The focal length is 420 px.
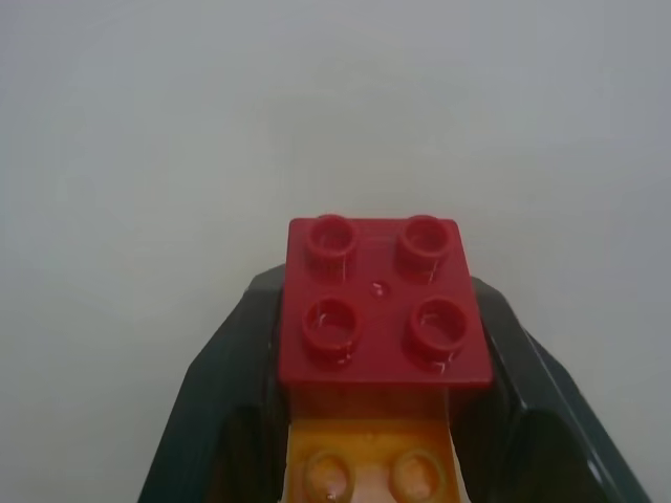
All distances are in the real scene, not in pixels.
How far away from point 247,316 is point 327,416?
0.071 feet

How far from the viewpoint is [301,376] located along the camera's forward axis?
2.44 inches

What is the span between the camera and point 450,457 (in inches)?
2.73

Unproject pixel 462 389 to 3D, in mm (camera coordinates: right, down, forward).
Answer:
(19, 21, 62)

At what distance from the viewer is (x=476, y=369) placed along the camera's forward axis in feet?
0.202

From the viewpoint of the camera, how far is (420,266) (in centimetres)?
7.0

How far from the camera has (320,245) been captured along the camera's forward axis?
7.3cm

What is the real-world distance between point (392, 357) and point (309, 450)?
0.022 meters

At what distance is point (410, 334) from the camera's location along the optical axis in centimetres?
6.2

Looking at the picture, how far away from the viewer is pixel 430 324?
0.066 m

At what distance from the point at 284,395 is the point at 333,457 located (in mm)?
14

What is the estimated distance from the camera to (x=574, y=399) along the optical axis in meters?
0.058

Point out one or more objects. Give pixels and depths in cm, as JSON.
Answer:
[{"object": "red studded brick", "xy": [383, 303], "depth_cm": 6.8}, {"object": "orange brick", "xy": [367, 462], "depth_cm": 6.8}]

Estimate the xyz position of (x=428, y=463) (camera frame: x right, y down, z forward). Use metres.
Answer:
(0.015, 0.035, 0.068)

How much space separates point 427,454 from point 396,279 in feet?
0.096
